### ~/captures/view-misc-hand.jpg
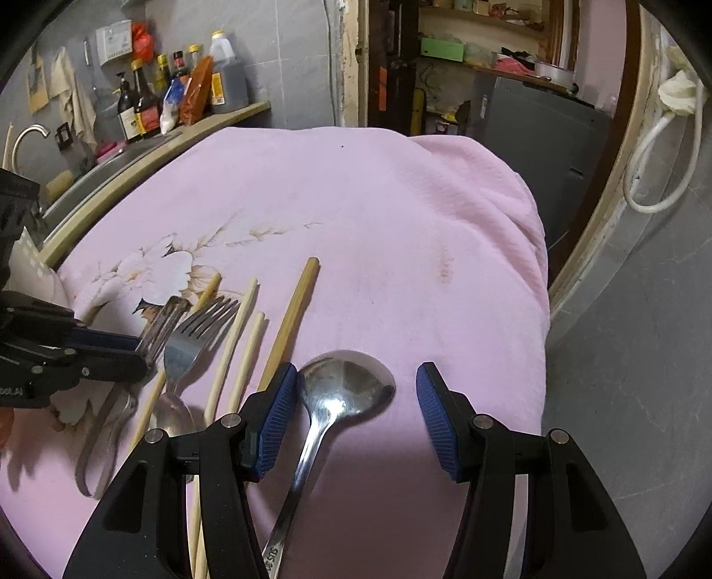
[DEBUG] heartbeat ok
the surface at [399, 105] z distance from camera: 110.5 cm
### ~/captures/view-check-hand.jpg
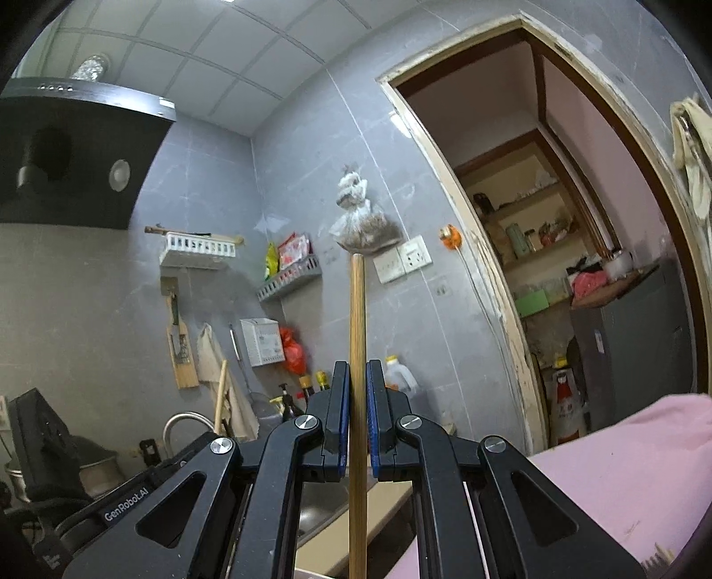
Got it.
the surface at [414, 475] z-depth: 6.6 cm
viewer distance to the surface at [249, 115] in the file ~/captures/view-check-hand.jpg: 115.3 cm
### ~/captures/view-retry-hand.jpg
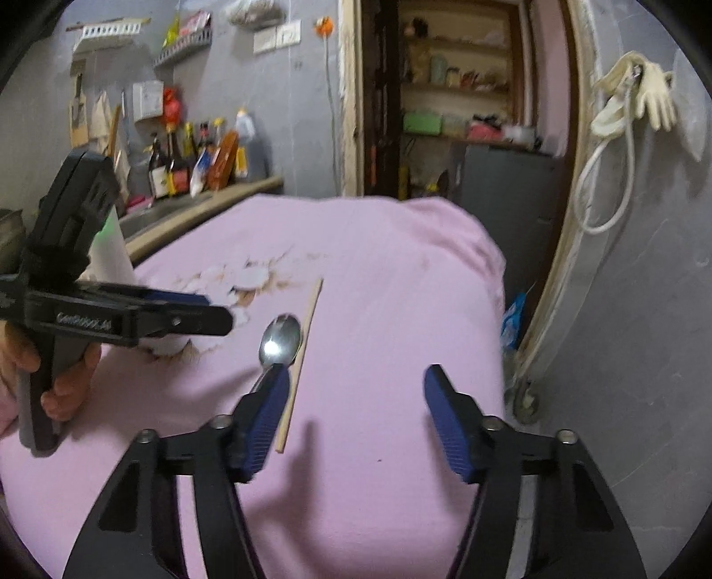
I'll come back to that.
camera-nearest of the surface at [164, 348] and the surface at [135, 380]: the surface at [135, 380]
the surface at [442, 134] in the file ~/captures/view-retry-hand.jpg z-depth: 157.3 cm
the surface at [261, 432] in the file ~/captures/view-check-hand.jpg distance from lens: 77.2 cm
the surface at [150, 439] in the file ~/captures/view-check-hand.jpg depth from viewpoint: 48.5 cm
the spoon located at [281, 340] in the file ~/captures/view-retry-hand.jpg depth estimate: 19.0 cm
